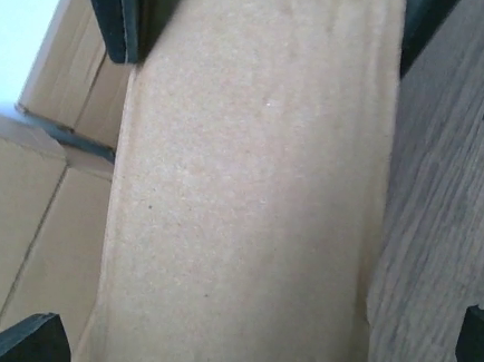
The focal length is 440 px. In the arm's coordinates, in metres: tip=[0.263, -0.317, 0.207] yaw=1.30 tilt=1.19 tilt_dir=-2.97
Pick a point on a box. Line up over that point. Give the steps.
Box: at (250, 179)
Where the gripper would land: (263, 337)
Gap right in the picture ≈ 0.013 m, after correcting for the viewing angle (in raw pixels, the point is left of the landing spot)
Gap up in the picture ≈ 0.028 m
Picture right, in the arm's axes = (cos(yaw), sin(yaw)) = (cos(1.30), sin(1.30)) = (0.267, 0.964)
Picture up, in the arm's axes = (-sin(yaw), cos(yaw)) = (-0.964, 0.267)
Move = gap right × picture right + gap up × picture up = 0.013 × (0.267, 0.964) + 0.028 × (-0.964, 0.267) = (-0.024, 0.020) m
Target = tip + move = (0.263, -0.317) + (-0.024, 0.020) = (0.239, -0.297) m
Length of the move = √((-0.024)² + 0.020²) = 0.031 m
Lined up before moving (within 0.02 m)? 0.031 ≥ 0.02, so no
